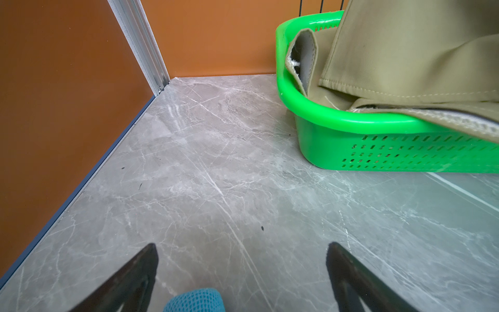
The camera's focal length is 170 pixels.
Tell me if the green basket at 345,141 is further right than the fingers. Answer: Yep.
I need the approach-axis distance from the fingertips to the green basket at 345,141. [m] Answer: Roughly 0.082m.
